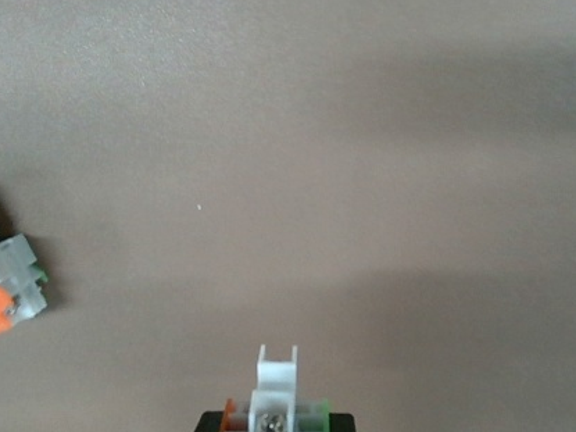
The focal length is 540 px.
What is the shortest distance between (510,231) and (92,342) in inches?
7.80

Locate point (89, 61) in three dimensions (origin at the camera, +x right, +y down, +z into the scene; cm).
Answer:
(-7.9, -6.1, 22.3)

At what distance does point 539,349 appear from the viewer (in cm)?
23.4

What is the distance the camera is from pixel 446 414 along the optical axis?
0.810 feet

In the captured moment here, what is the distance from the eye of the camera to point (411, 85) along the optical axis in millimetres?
211

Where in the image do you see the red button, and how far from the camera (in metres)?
(274, 407), 0.131 metres

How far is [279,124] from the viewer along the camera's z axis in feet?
0.725

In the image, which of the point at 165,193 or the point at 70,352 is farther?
the point at 70,352

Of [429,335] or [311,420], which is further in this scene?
[429,335]

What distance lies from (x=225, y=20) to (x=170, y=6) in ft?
0.072

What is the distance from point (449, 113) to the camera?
0.212 metres

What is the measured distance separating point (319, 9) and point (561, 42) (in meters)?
0.091

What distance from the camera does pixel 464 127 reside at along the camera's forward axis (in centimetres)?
21.3

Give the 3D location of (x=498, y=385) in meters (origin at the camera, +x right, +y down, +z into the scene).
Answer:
(0.098, 0.079, 0.240)

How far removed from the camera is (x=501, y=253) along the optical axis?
0.224 meters

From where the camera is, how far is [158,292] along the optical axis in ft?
0.808

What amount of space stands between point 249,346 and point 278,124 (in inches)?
4.04

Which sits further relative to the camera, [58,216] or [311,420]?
[58,216]
